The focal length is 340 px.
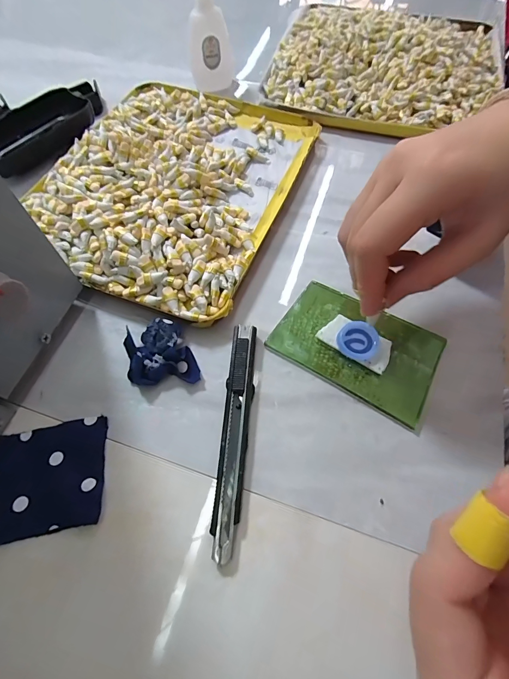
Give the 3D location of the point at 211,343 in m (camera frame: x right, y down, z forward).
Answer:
(-0.030, 0.002, 0.234)

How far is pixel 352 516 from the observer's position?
7.27 inches

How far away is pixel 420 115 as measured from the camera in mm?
319

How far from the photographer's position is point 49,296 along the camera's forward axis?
0.690 ft

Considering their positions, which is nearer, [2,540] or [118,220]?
[2,540]

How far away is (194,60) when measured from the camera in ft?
1.128

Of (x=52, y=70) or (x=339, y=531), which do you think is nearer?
(x=339, y=531)

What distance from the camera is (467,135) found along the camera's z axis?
0.150m

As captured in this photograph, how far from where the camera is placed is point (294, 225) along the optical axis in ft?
0.927

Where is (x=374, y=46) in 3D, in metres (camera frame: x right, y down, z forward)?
(0.131, -0.319, 0.368)

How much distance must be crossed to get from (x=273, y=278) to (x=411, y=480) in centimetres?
16.1

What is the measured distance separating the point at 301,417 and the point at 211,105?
31.8 cm

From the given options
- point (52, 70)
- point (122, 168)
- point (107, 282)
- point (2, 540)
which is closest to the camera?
point (2, 540)

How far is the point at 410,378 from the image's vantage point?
217 millimetres

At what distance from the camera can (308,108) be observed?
33.2 cm

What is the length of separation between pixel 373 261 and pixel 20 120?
1.187 feet

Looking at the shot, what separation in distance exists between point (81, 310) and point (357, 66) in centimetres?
37.6

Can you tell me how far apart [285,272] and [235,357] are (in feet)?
0.277

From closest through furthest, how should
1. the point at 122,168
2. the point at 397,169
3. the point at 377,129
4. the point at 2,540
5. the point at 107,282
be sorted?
1. the point at 397,169
2. the point at 2,540
3. the point at 107,282
4. the point at 122,168
5. the point at 377,129

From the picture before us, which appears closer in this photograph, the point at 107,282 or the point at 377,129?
the point at 107,282

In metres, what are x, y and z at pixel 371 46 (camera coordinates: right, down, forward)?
(0.127, -0.319, 0.368)

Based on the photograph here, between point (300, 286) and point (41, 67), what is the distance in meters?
0.411

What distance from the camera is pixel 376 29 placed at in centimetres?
37.1
